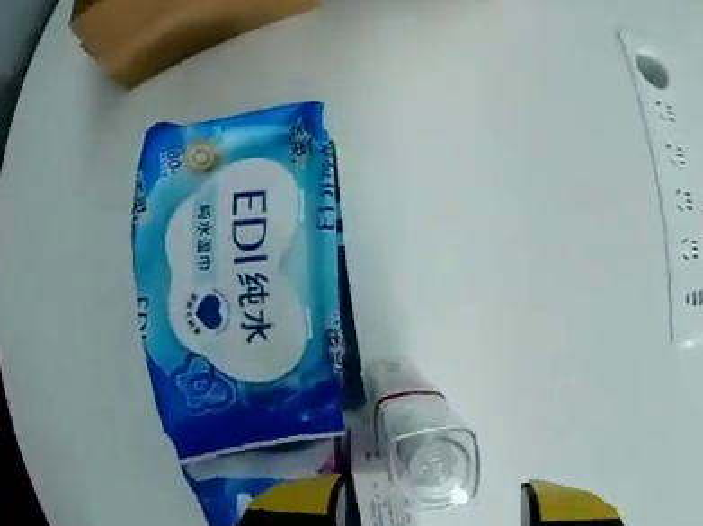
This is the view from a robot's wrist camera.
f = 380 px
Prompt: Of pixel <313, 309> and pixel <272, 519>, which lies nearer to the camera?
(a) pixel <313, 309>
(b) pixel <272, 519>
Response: b

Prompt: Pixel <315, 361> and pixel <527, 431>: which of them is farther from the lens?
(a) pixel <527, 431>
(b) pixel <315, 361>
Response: a

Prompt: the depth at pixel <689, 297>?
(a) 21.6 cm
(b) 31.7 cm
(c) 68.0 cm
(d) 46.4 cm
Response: a

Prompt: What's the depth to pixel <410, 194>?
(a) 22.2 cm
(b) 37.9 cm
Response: a

